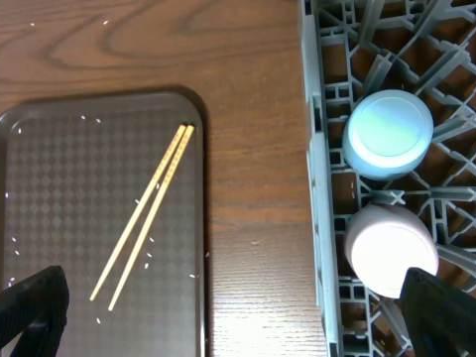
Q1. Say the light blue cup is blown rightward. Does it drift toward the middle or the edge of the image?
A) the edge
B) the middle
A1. A) the edge

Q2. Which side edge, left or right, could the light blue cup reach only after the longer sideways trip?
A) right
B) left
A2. B) left

